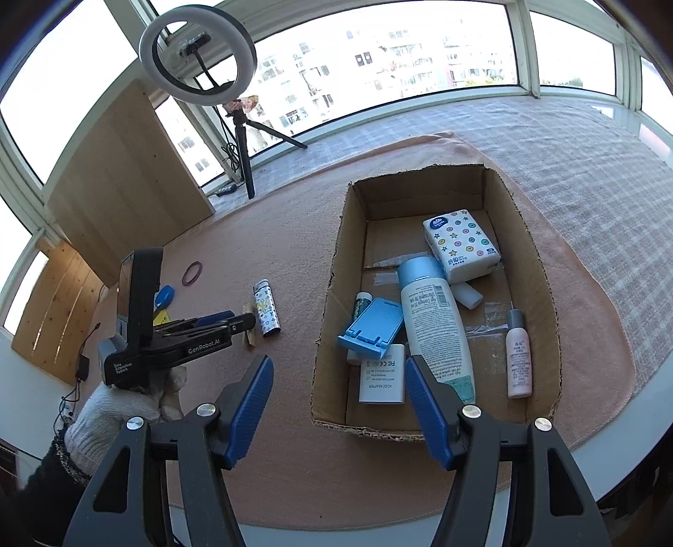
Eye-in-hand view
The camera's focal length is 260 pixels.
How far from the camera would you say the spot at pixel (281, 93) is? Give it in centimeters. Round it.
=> Around 49 centimeters
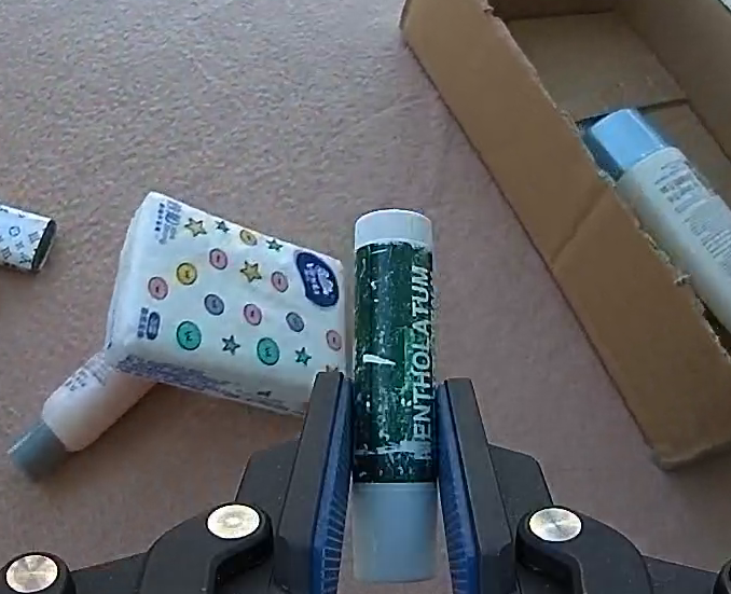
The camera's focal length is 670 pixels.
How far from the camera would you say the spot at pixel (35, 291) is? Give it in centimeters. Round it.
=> Around 22 centimeters
